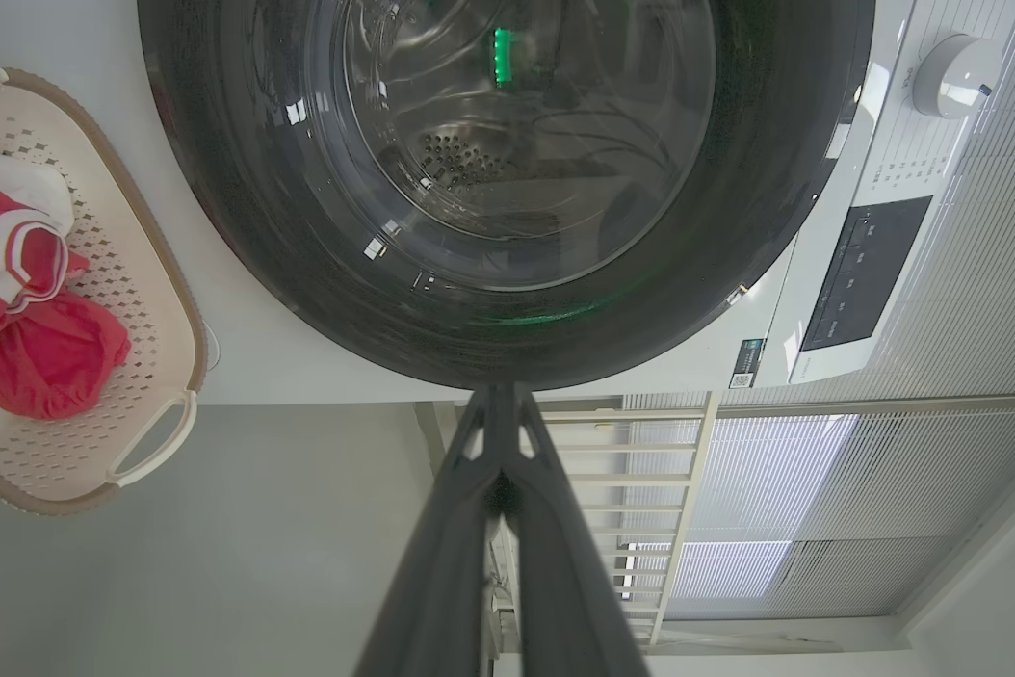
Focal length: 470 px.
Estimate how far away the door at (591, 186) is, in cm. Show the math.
Physical span ≈ 47.0 cm
Endpoints: (193, 186), (821, 186)
Span in the image = 821 − 193 = 628 px
Depth = focal length × physical span / span in the image = 470 × 47.0 / 628 = 35.2 cm
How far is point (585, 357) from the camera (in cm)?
41.9
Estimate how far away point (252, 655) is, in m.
0.708
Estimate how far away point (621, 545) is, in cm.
185.5
